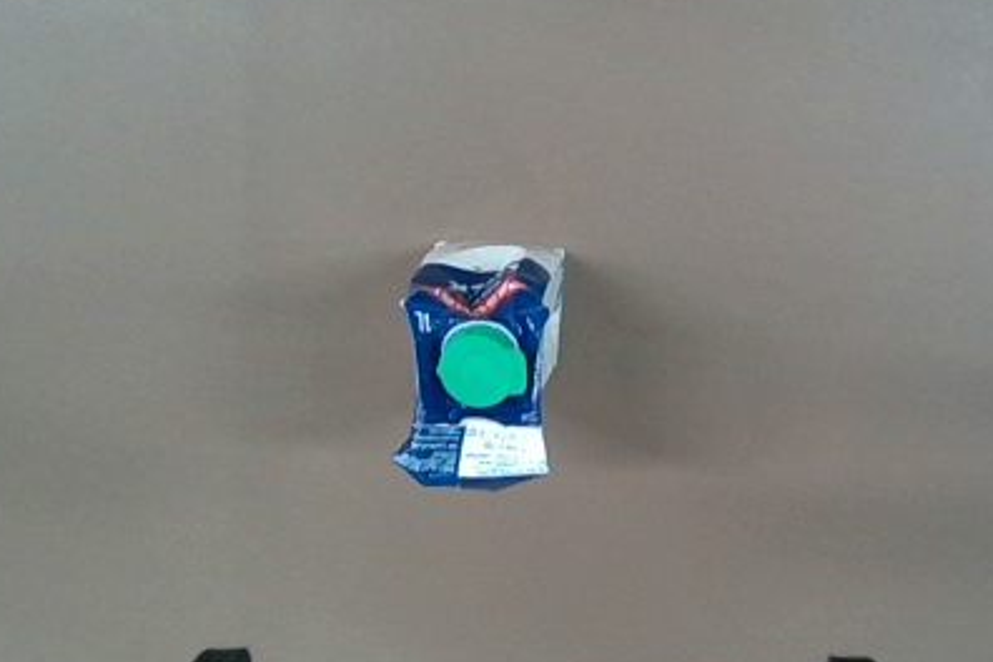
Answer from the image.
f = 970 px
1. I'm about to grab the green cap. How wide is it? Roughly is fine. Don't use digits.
three centimetres
